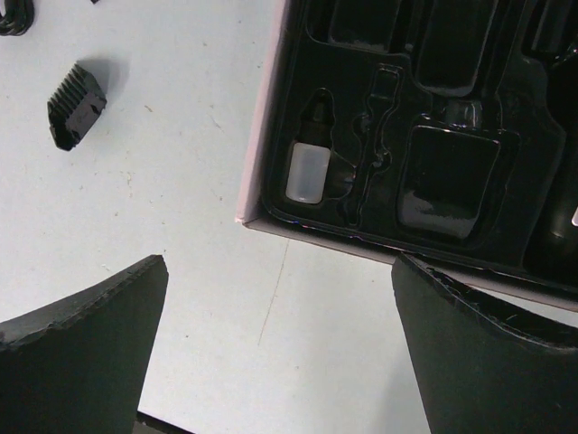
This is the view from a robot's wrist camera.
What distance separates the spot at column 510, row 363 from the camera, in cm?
7.5
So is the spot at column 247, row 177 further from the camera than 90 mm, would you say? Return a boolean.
true
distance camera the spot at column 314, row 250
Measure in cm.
27.0
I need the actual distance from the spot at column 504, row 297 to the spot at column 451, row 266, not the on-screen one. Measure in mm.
62
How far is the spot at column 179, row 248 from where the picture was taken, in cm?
29.0
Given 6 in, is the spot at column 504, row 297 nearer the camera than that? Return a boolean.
false
